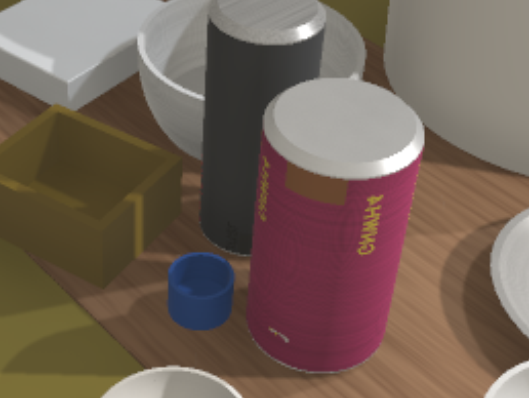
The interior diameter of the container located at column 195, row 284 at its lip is 27 mm.
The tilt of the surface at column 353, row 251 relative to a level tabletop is 90 degrees.
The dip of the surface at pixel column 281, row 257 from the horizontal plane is 90 degrees.
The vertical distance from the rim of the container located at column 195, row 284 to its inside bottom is 16 mm.
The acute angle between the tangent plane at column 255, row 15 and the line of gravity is 90 degrees.
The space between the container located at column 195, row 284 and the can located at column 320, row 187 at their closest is 7 mm.
